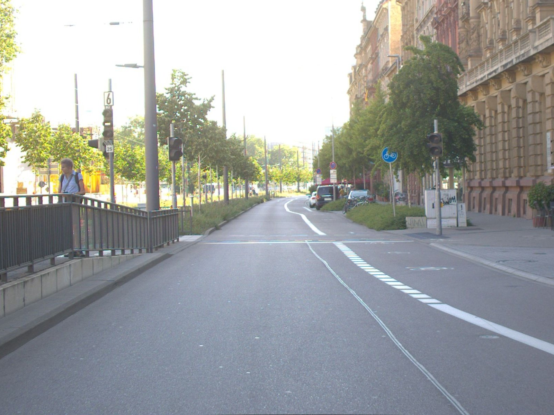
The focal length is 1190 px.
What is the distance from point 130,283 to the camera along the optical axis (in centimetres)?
1803

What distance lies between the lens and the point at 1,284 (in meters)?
13.0

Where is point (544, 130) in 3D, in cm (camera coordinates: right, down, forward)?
(1053, -300, 4648)

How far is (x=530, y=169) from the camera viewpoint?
49.8 meters

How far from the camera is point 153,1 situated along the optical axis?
29949 millimetres

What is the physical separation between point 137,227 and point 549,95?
86.1ft

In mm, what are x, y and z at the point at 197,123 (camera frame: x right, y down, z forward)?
(-3072, -3228, 46089)

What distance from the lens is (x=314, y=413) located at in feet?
26.0

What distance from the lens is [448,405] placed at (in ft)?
27.4

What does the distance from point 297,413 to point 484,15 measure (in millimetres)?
54128

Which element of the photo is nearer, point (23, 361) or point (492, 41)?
point (23, 361)

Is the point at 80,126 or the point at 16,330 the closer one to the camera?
the point at 16,330

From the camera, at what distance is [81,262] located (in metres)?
16.9

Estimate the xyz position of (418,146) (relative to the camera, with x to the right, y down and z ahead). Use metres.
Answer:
(5.32, -2.29, 44.45)

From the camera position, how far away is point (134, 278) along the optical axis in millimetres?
18657

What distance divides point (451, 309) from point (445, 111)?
31.4 meters

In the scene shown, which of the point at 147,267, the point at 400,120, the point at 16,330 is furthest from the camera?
the point at 400,120

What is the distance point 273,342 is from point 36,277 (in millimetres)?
3827

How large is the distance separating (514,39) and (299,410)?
4709cm

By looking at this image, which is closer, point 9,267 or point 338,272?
point 9,267

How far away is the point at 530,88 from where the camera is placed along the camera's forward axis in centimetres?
4835

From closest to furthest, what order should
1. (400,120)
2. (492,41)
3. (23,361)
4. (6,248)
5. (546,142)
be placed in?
(23,361)
(6,248)
(546,142)
(400,120)
(492,41)

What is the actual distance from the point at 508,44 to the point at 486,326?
146 feet
